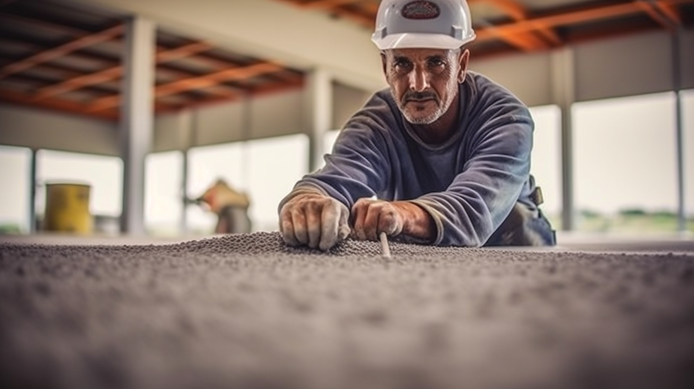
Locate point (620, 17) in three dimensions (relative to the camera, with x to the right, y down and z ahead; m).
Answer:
(2.87, -1.85, 6.97)

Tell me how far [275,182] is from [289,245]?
862 cm

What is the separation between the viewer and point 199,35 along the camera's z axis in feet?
19.3

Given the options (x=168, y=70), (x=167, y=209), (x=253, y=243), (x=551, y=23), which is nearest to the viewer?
(x=253, y=243)

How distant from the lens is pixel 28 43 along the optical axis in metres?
7.64

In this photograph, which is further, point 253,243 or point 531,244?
point 531,244

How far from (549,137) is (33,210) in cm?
792

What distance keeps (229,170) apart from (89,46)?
3.60 metres

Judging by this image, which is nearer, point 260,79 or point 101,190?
point 260,79

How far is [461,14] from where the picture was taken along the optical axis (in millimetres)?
1634

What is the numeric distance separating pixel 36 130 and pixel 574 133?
8.60 meters

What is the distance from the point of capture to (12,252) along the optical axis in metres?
1.04

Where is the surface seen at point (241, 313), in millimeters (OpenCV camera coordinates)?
(-75, 85, 474)

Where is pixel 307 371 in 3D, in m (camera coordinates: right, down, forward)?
(-0.02, 0.09, 0.34)

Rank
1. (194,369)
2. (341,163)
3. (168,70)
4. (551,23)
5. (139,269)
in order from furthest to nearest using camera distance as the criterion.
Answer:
(168,70), (551,23), (341,163), (139,269), (194,369)

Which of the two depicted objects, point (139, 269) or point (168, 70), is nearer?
point (139, 269)

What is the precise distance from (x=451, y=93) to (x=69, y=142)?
37.3 feet

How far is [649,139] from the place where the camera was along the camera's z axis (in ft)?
22.4

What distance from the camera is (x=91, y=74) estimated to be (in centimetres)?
920

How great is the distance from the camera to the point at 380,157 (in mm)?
1676

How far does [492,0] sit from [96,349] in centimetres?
618

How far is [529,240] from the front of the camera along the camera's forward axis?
1.91 metres

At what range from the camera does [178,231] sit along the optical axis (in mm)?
11258
